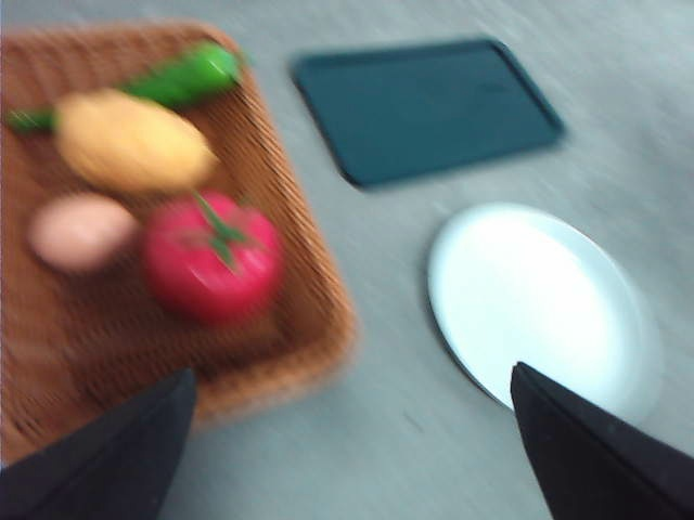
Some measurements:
**Question:** Could you estimate how far the orange round fruit at pixel (x=133, y=142) is from the camera, in mm? Tell me briefly.
**Answer:** 320 millimetres or so.

**Question:** Is the green pepper at pixel (x=179, y=76) or is pixel (x=115, y=498) the farther one from the camera? Tell me briefly.
**Answer:** It's the green pepper at pixel (x=179, y=76).

**Question:** between pixel (x=593, y=86) and pixel (x=354, y=154) which is further from camera
Tell me briefly.
**Answer:** I'd go with pixel (x=593, y=86).

**Question:** Say whether pixel (x=241, y=362) is located less than 600 millimetres from the camera that shot this. Reply YES or NO.
**Answer:** YES.

